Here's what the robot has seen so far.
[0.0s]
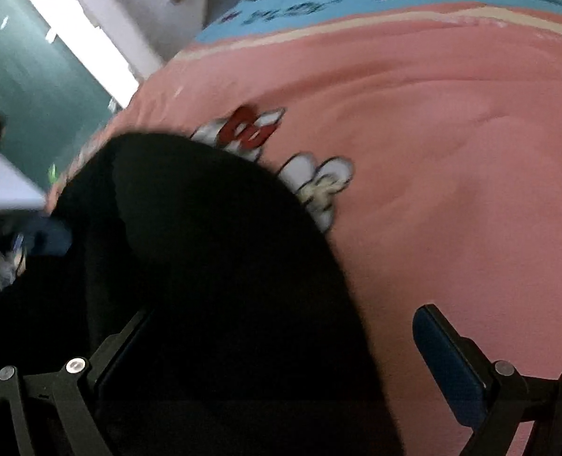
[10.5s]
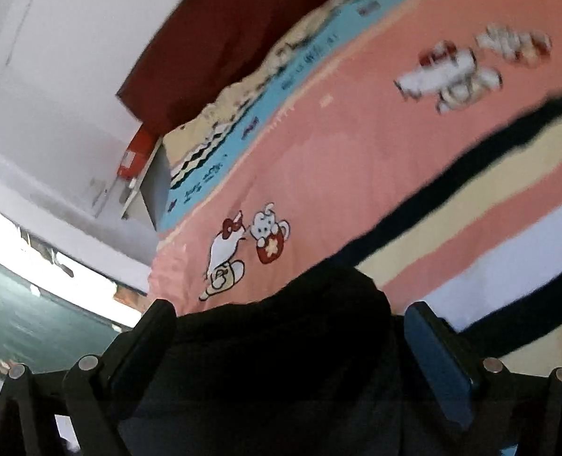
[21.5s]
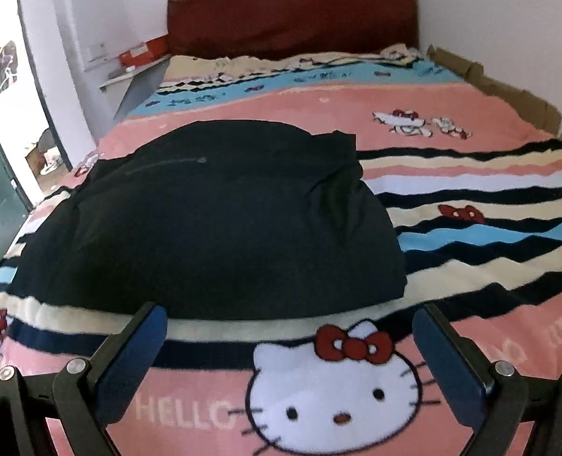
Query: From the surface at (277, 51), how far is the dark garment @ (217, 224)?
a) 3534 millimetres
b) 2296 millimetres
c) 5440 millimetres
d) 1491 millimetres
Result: d)
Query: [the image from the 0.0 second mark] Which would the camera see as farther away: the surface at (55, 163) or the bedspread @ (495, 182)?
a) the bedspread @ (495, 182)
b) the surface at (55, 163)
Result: b)
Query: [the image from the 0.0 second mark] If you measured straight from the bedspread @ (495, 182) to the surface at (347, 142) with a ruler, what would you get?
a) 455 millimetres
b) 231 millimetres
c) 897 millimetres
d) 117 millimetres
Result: d)
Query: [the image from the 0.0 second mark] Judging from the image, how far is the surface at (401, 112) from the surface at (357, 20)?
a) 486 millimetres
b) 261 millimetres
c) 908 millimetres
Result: b)
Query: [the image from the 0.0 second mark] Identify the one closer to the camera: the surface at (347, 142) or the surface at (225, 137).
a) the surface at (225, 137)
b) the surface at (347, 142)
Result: b)
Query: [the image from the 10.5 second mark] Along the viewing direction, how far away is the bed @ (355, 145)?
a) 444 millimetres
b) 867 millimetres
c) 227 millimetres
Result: a)
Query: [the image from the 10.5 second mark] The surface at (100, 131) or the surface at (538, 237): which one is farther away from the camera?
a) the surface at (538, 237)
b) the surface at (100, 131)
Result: b)
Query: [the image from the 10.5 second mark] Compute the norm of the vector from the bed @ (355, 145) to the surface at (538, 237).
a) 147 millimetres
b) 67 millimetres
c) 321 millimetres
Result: c)
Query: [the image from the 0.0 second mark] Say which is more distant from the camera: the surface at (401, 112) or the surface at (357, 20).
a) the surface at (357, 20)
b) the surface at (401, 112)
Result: a)
